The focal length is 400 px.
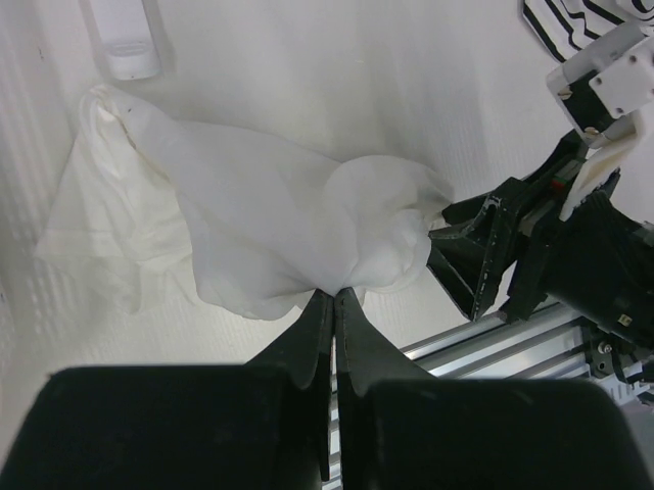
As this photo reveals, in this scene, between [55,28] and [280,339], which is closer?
[280,339]

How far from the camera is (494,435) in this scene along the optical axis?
0.099ft

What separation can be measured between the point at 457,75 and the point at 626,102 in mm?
193

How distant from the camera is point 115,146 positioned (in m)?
0.257

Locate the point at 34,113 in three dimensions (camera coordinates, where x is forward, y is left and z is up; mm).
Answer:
(247, 186, 83)

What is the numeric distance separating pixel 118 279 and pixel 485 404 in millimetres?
289

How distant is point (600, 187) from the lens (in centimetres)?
20.6

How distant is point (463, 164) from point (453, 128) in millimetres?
32

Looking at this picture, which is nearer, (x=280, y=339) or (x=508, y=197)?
(x=280, y=339)

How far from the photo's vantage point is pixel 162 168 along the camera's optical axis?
0.255 meters

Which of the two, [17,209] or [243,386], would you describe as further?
[17,209]

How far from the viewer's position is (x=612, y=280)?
0.195m

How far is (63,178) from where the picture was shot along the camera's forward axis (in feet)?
0.838

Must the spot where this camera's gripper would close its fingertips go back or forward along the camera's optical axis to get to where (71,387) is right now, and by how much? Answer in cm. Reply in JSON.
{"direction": "back", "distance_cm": 11.6}

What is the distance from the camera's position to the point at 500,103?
34.4 cm

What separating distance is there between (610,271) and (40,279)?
33.5 cm

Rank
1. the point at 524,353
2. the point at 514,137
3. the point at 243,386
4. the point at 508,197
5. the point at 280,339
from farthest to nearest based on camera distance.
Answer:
the point at 524,353 > the point at 514,137 > the point at 508,197 > the point at 280,339 > the point at 243,386

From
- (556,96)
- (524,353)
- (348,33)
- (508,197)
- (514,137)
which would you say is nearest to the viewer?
(556,96)

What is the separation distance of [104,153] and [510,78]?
326 mm

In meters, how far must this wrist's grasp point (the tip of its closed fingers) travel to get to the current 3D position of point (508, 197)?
0.107

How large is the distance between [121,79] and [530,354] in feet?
1.355

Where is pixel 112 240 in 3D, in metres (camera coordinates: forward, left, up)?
(0.269, 0.149, 0.004)

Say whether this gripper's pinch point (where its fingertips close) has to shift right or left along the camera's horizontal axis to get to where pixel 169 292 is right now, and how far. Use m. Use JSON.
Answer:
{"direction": "left", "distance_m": 0.117}

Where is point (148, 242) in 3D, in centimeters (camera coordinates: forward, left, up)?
(27.6, 12.7, 0.2)

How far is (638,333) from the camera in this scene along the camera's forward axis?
0.191 m

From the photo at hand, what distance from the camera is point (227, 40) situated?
274mm

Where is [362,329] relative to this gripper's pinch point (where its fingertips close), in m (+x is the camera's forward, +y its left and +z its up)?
(-0.048, -0.007, -0.002)
